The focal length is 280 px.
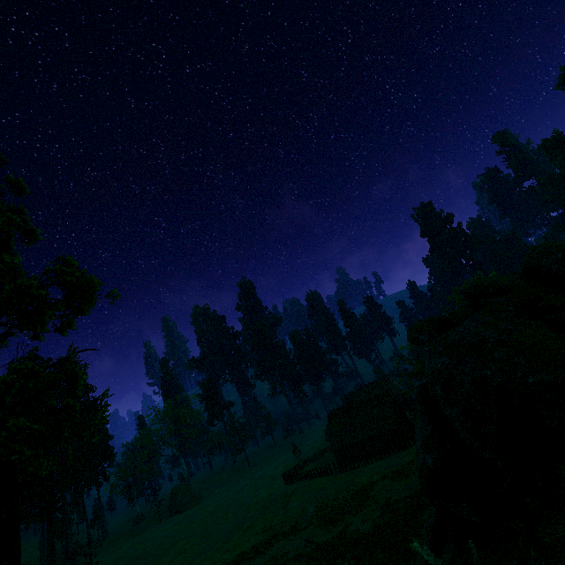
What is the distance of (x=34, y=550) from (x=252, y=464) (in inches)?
2233

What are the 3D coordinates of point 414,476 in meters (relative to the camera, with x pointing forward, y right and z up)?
(27.91, 13.04, -19.14)

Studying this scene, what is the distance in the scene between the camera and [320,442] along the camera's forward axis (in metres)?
67.9

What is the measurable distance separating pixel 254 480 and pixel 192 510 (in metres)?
13.3

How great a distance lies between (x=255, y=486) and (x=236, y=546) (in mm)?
27958

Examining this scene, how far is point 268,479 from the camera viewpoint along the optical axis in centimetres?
5728

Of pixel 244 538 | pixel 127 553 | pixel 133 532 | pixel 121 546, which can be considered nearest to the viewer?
pixel 244 538

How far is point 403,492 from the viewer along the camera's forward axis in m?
25.7

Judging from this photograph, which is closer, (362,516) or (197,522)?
(362,516)

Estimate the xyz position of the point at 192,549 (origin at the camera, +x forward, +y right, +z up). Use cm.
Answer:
(3728, -1194, -3524)

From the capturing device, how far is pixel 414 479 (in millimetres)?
27219

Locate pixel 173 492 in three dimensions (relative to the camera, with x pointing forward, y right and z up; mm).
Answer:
(65125, -25134, -48335)

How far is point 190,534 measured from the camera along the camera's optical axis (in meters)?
43.5

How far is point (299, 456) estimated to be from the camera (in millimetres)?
64250

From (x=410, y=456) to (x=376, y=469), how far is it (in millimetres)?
4455

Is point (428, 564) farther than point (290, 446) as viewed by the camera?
No

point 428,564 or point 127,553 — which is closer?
point 428,564

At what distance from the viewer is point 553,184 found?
79938mm

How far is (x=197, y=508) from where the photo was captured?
192ft

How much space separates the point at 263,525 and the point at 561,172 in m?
102

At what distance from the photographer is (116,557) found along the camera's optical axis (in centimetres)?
4778

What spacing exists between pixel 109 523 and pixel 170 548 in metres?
55.6

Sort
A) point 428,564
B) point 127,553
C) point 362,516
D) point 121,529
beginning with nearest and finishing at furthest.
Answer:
point 428,564, point 362,516, point 127,553, point 121,529
